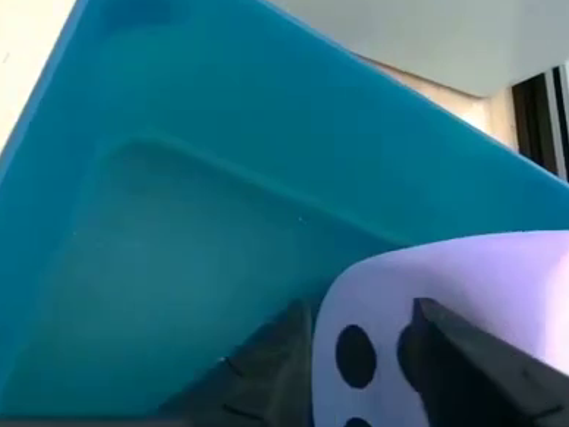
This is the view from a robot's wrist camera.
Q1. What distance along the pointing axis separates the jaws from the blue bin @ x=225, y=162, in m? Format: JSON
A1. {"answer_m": 0.057}

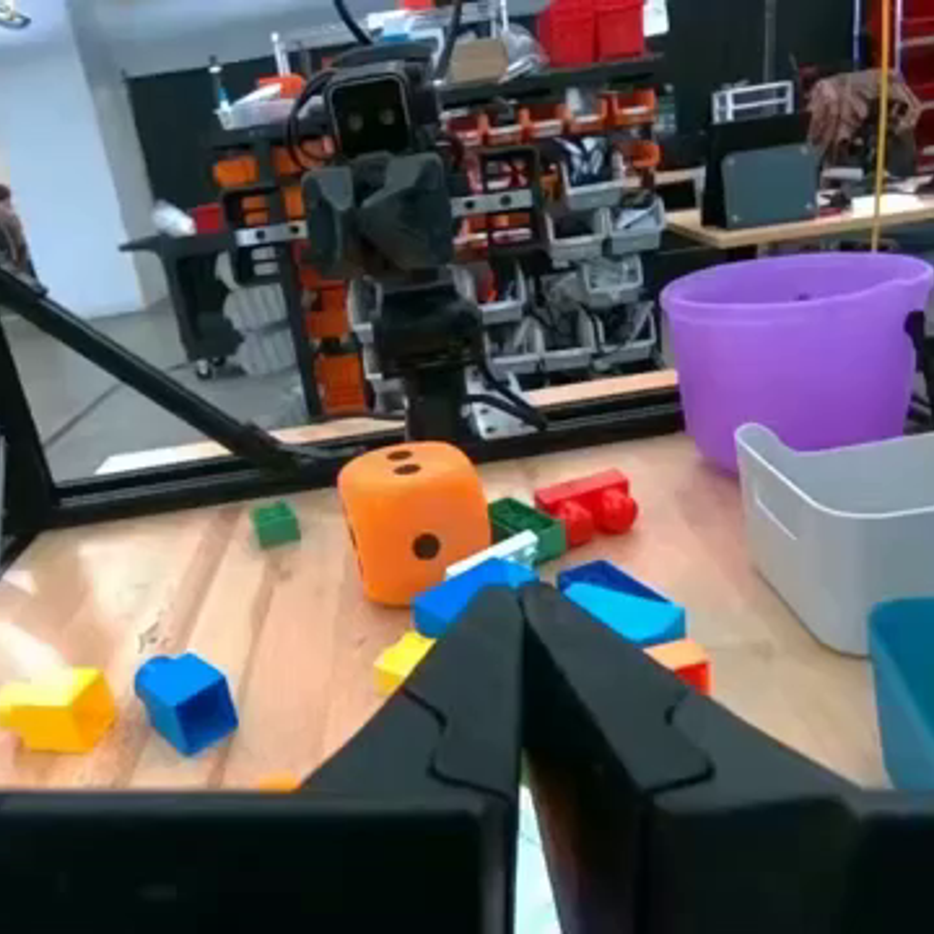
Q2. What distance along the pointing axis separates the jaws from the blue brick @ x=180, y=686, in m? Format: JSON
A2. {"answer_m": 0.260}

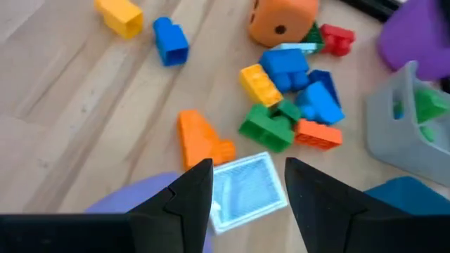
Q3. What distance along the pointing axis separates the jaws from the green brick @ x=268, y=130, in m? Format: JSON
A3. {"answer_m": 0.158}

